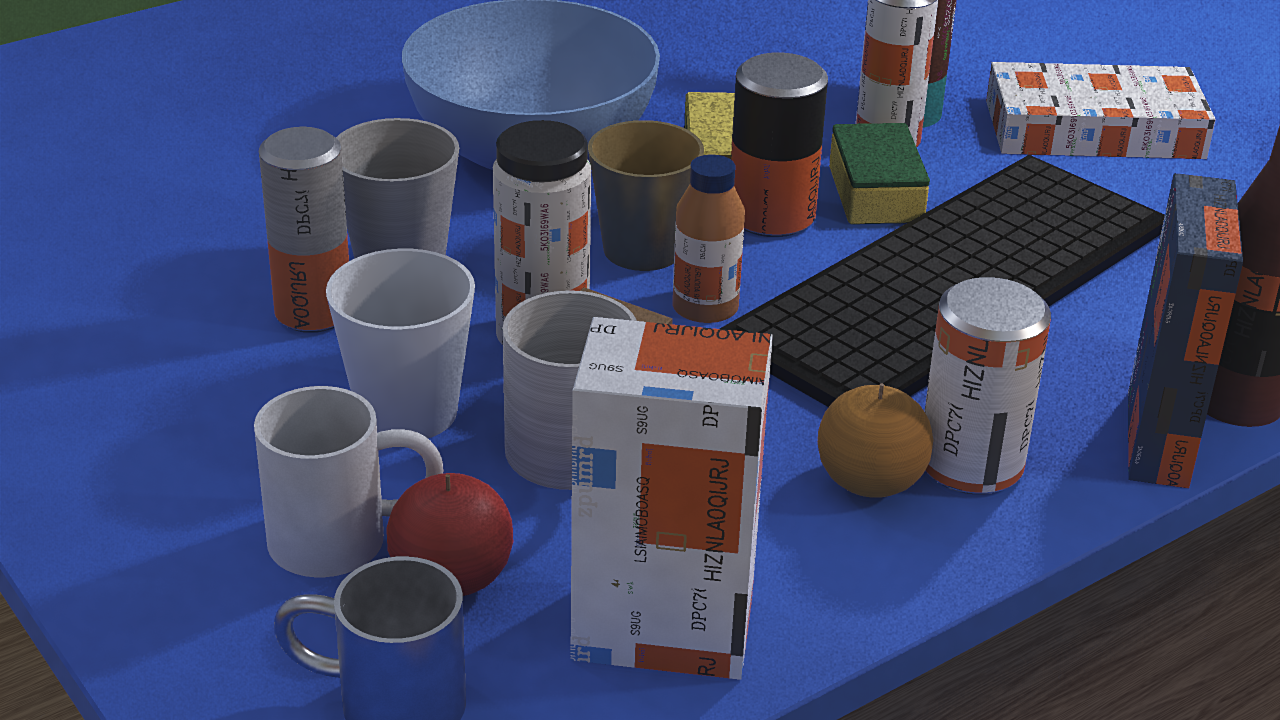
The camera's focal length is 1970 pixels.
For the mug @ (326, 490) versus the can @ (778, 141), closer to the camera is the mug.
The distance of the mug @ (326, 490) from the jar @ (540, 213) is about 0.8ft.
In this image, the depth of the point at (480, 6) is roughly 5.2ft.
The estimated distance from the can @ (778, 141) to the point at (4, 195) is 1.9ft.
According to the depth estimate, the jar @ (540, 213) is 4.1ft from the camera.
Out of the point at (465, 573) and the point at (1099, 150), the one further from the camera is the point at (1099, 150).
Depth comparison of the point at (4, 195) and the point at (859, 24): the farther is the point at (859, 24).
